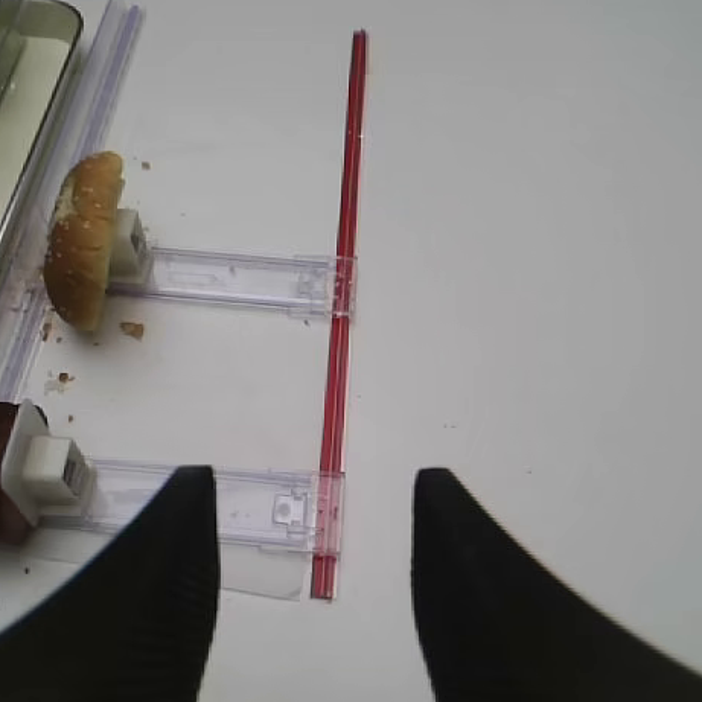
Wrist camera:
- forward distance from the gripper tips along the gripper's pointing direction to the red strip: 23.2 centimetres
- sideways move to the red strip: 1.1 centimetres right
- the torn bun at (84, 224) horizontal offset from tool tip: 10.4 centimetres left
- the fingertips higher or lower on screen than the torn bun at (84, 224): lower
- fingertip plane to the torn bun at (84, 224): 23.4 centimetres
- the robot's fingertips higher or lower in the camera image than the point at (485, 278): lower
